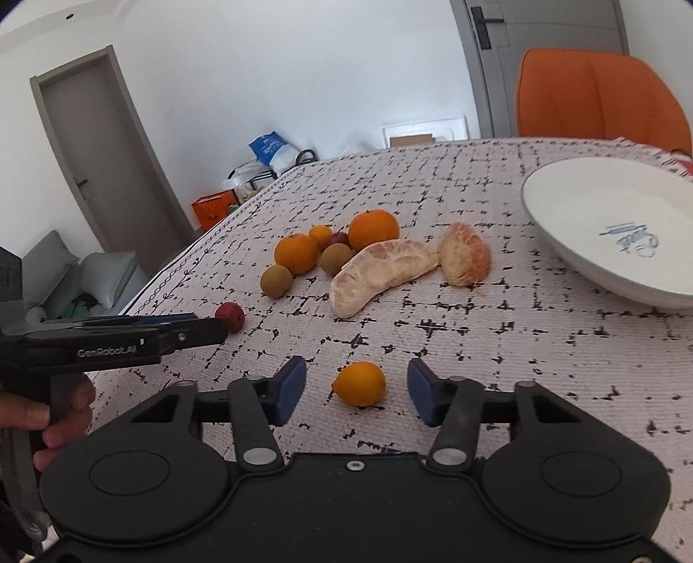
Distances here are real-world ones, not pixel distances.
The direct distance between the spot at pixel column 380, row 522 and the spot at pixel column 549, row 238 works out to 18.8 cm.
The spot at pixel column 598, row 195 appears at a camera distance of 23.1 cm.
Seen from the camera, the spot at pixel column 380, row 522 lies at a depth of 4.1 cm.
